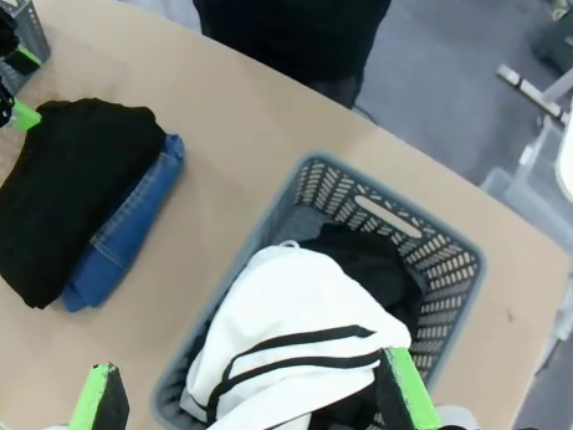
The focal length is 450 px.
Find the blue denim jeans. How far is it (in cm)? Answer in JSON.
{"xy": [111, 254], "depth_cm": 47.7}
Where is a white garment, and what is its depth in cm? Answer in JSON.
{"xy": [290, 291], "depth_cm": 39.8}
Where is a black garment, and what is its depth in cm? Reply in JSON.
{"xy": [91, 148], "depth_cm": 44.3}
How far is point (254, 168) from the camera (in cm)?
56.8
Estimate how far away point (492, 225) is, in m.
0.578
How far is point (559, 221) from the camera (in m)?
1.436
